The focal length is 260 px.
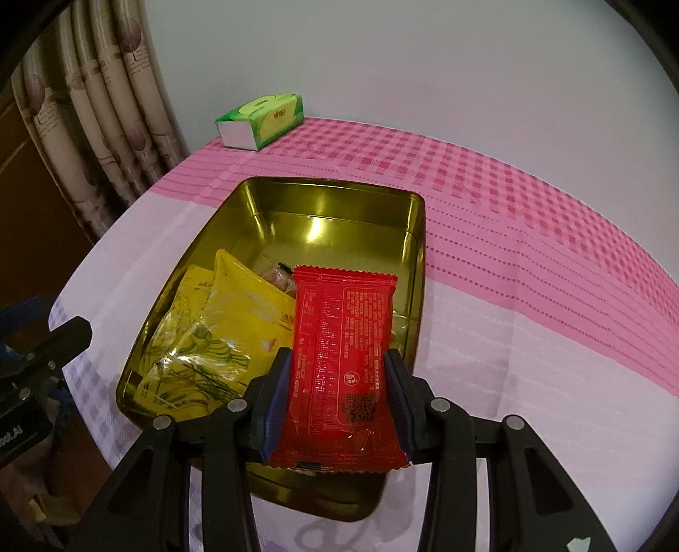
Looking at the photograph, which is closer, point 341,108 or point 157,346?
point 157,346

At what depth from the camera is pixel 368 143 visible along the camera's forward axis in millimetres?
362

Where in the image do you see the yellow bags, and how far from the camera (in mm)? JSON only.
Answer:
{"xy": [229, 322], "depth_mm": 119}

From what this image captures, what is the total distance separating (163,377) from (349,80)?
493 mm

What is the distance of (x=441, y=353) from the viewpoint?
181 millimetres

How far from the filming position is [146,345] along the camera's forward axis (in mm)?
148

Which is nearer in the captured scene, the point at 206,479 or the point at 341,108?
the point at 206,479

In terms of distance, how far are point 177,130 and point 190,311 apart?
83.2 centimetres

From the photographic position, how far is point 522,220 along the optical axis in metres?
0.257

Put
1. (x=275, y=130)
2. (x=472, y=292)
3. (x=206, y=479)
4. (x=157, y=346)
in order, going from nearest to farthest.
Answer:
1. (x=206, y=479)
2. (x=157, y=346)
3. (x=472, y=292)
4. (x=275, y=130)

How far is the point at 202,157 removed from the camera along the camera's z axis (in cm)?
38.5

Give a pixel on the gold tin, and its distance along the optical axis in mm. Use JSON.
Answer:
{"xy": [331, 204], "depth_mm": 242}

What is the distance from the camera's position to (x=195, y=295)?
0.163 metres

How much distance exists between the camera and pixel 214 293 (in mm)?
121

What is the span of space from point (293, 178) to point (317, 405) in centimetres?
20.2

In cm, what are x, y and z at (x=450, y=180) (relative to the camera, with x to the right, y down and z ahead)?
(14.8, -14.2, 30.0)

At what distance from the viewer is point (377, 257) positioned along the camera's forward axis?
0.759ft

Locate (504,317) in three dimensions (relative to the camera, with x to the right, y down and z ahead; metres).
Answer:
(0.144, 0.025, 0.191)

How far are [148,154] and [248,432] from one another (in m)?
0.896
